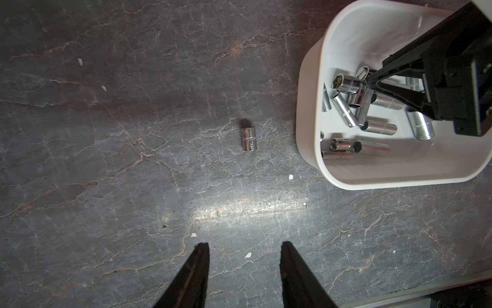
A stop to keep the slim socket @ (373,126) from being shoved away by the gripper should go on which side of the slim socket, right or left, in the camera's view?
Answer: Right
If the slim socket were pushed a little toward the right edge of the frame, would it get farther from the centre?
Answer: Yes
